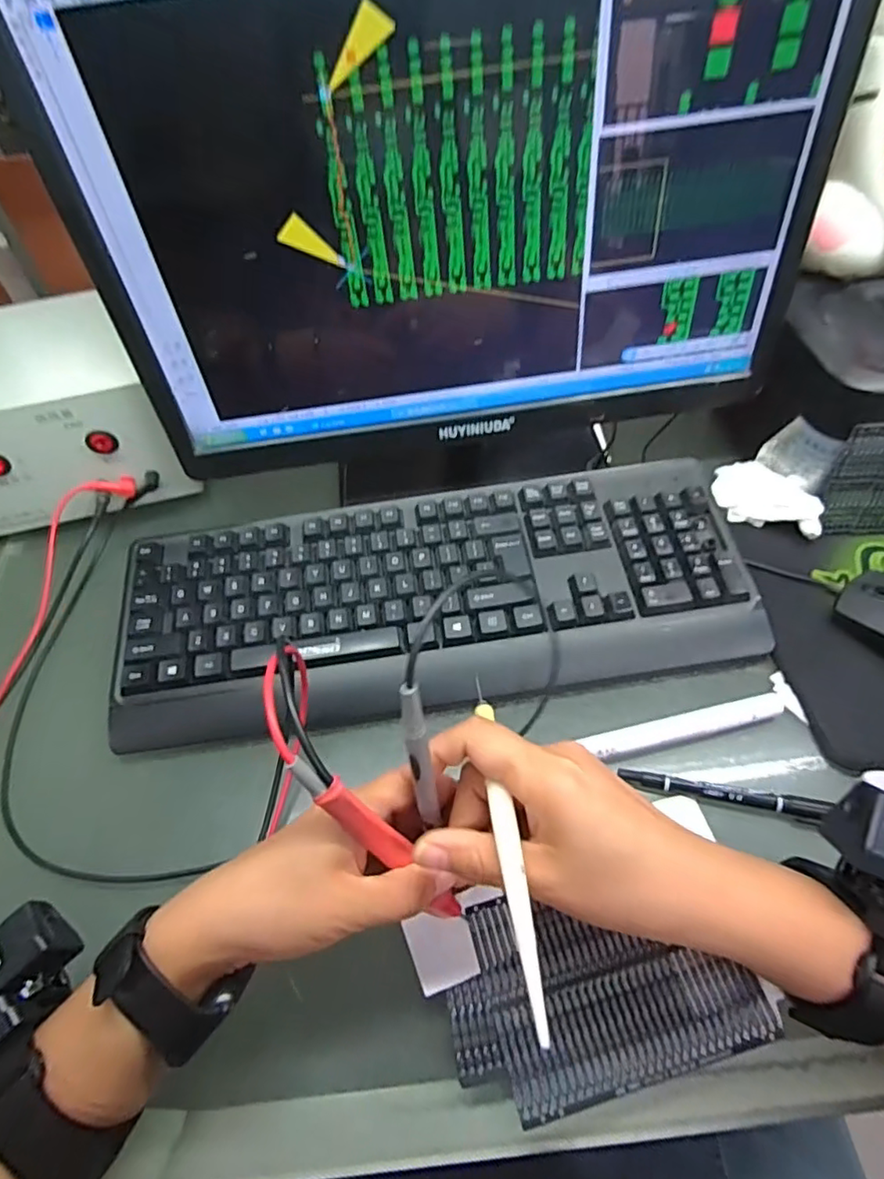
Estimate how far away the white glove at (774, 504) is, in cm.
47.0
